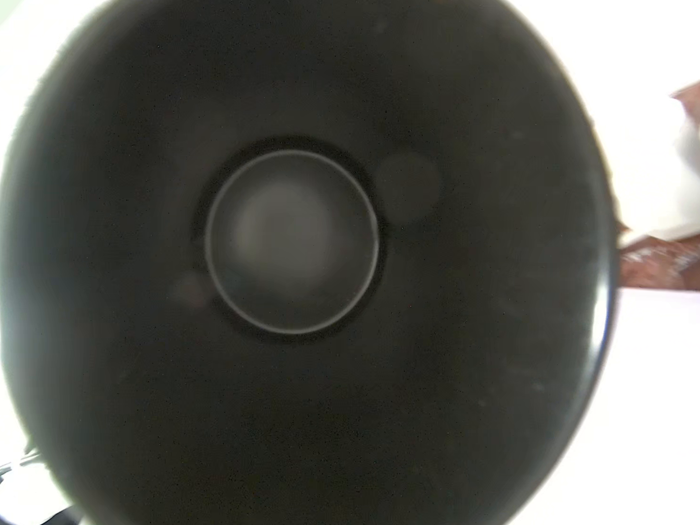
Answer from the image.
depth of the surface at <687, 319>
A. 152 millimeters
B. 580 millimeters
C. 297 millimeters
C
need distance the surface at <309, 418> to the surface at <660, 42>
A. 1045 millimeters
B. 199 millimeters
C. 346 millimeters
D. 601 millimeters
D
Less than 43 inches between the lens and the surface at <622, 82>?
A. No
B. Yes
B
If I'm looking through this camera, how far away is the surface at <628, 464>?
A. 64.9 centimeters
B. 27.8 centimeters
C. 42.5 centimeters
B
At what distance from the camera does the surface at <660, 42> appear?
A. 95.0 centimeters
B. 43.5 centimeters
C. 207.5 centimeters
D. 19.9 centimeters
B
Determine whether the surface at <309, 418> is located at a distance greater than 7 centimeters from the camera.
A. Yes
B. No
A
